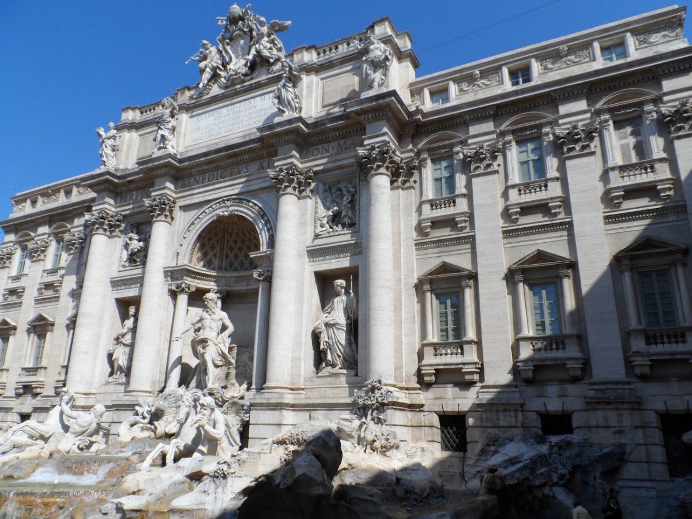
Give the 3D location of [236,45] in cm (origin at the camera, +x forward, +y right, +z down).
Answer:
(2445, -497, -970)

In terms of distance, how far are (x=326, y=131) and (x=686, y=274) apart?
12.5 meters

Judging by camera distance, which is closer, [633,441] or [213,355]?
[633,441]

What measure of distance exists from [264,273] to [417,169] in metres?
6.68

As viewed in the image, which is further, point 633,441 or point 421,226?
point 421,226

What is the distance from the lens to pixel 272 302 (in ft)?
60.9

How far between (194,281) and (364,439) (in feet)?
35.6

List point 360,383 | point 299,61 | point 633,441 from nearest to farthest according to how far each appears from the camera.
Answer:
point 633,441 → point 360,383 → point 299,61

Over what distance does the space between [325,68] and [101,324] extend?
14.2 m

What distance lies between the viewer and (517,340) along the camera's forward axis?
15.9 meters

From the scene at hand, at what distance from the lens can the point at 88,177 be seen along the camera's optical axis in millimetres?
24828

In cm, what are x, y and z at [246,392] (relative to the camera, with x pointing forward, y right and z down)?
(1870, -344, 462)

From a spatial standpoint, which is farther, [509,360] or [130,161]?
[130,161]

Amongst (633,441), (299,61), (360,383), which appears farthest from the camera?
(299,61)

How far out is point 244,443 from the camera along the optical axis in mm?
17859

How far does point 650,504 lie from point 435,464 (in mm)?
5303

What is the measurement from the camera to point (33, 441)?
1814 cm

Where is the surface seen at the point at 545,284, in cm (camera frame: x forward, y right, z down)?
(1620, 598, 74)

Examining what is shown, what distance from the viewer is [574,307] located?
1550cm

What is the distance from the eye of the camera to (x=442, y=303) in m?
17.4

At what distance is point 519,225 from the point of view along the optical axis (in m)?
16.9

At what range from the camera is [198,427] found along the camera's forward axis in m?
15.2

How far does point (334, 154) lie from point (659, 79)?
1070 cm
